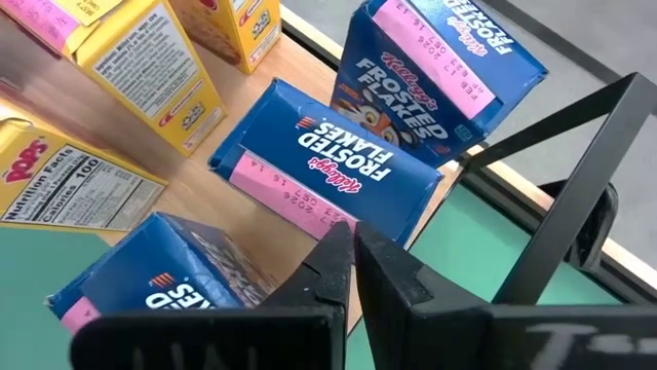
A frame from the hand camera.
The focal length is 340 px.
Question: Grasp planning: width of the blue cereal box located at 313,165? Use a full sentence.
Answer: The estimated width of the blue cereal box located at 313,165 is 4.0 centimeters.

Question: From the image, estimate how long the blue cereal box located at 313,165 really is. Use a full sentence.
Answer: The span of the blue cereal box located at 313,165 along its longest direction is 6.8 centimeters.

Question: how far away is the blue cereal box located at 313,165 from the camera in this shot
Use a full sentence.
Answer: Looking through the camera, the blue cereal box located at 313,165 is about 11.1 centimeters away.

